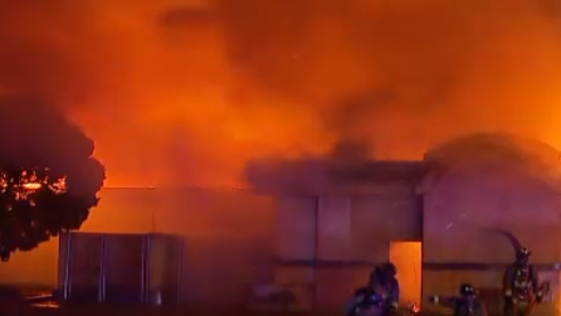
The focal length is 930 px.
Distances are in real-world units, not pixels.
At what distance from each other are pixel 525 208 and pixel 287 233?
17.1 feet

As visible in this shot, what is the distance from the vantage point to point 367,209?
2041 centimetres

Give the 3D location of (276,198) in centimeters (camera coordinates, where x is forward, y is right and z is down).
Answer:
(2120, -10, 91)

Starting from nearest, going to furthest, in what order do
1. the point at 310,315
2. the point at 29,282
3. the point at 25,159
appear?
the point at 310,315 < the point at 25,159 < the point at 29,282

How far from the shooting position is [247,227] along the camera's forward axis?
24779 mm

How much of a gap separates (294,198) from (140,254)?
406cm

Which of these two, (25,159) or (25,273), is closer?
(25,159)

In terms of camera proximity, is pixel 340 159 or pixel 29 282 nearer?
pixel 340 159

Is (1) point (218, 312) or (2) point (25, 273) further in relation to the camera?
(2) point (25, 273)

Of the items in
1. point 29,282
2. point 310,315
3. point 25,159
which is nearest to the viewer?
point 310,315

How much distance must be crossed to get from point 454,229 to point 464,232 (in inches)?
8.6

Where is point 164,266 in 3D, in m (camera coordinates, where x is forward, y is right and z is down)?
(22.39, -2.77, 2.58)

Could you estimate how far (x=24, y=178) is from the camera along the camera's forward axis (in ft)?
75.8

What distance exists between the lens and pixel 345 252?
66.9 feet

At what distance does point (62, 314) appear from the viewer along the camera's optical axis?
60.7 feet

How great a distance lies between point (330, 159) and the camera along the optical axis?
21.7 metres

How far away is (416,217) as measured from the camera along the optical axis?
66.1 ft

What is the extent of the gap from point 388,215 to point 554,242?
3545mm

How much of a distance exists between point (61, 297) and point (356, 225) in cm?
750

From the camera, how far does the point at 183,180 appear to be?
101 ft

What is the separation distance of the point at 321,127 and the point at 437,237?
13195 mm

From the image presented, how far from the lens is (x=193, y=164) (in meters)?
31.5

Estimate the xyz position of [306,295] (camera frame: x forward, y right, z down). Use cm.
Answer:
(2060, 57, 302)
